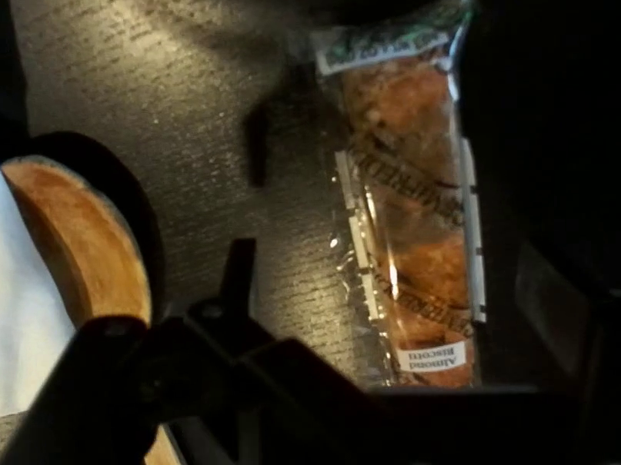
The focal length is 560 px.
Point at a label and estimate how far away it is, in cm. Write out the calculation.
Location: (439, 358)
Endpoints: (398, 363), (465, 354)
Span in the image = √((465 - 398)² + (363 - 354)²) = 68 px
Physical span ≈ 2.0 cm
Distance from the camera = focal length · physical span / span in the image = 560 · 2.0 / 68 = 16.5 cm
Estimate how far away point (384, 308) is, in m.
0.164
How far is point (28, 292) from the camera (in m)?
0.178
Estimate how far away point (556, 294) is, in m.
0.140
